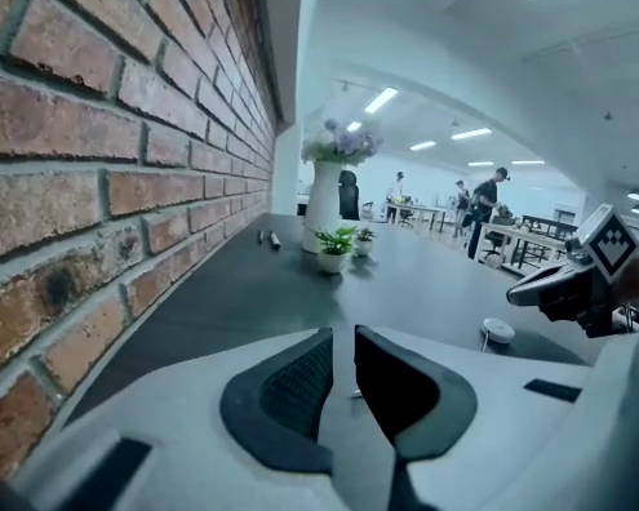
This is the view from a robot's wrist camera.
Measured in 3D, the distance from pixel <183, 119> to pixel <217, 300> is 287 mm.
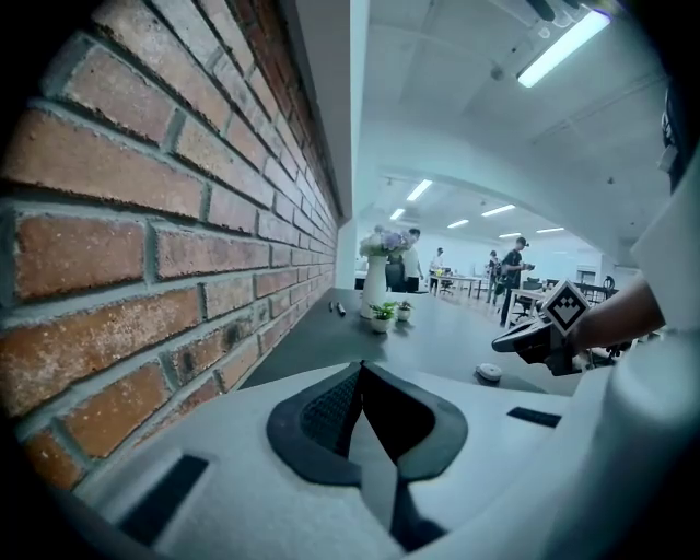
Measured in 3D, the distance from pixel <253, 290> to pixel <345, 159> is 688 mm.
